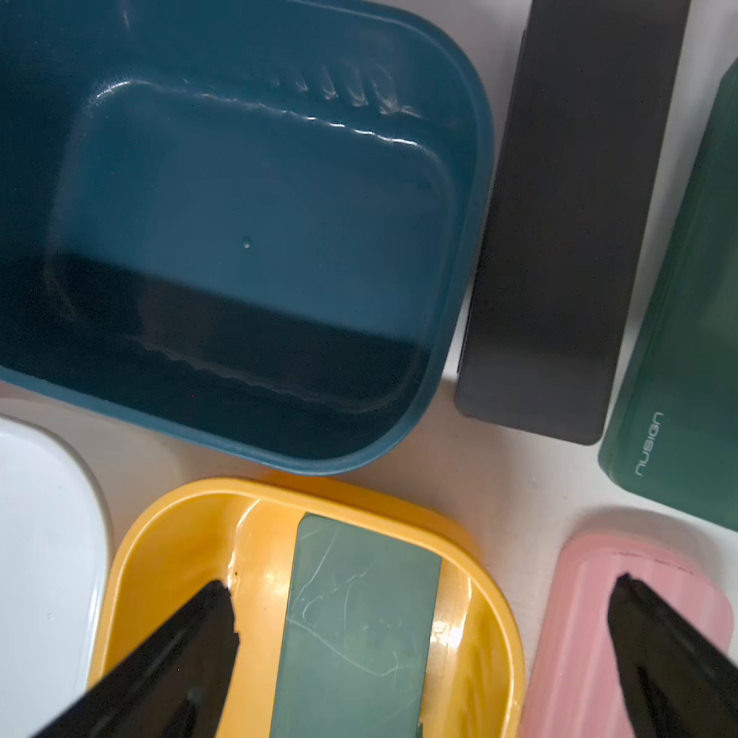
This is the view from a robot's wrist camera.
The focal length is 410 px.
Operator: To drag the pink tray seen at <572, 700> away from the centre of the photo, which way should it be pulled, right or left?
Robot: right
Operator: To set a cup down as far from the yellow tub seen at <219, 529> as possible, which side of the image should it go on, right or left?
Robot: right
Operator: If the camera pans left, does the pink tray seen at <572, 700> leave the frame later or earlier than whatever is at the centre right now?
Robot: earlier
